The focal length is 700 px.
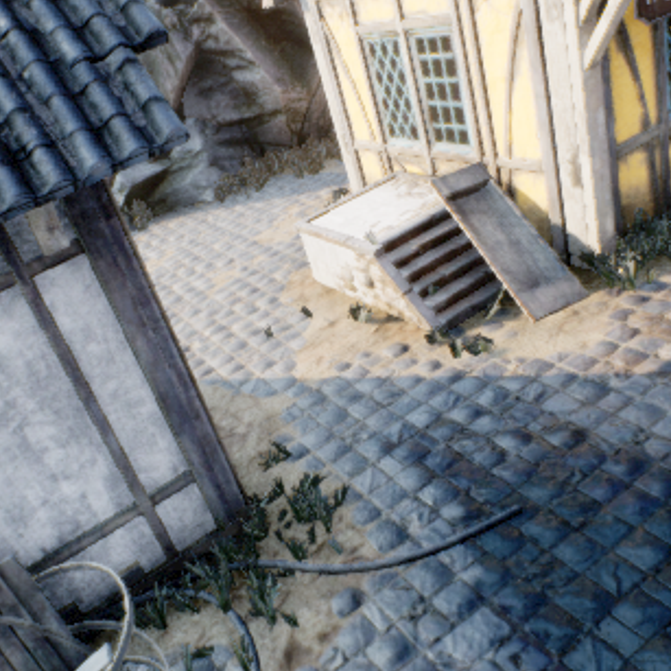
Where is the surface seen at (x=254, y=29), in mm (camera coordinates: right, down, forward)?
(-1527, -5686, 12829)

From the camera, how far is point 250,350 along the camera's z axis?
24.7ft

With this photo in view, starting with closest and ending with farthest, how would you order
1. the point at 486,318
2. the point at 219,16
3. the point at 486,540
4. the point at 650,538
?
the point at 650,538 → the point at 486,540 → the point at 486,318 → the point at 219,16

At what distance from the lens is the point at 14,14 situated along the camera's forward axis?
10.4ft

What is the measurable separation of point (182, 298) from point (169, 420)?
192 inches

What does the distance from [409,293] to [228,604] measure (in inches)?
137

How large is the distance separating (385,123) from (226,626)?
20.5 ft

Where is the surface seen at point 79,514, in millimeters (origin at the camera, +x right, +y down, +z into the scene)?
(-1678, 1166, 4479)

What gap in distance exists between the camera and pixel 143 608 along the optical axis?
14.7 feet

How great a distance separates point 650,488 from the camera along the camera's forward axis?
4.59m

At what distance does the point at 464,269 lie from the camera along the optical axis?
23.4 ft

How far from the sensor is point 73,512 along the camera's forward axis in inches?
175

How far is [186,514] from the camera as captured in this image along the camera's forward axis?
4.93 m

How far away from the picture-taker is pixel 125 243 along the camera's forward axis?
411 cm

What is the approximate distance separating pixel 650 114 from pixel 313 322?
152 inches

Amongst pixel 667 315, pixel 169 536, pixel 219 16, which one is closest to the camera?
pixel 169 536

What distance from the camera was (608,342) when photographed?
6.00 meters

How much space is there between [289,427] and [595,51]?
3982mm

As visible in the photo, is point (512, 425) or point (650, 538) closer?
point (650, 538)

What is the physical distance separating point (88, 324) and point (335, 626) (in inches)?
93.3

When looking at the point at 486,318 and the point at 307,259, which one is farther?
the point at 307,259

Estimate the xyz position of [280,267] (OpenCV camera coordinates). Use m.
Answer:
(-0.74, -0.91, 9.22)

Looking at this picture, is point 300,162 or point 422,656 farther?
point 300,162
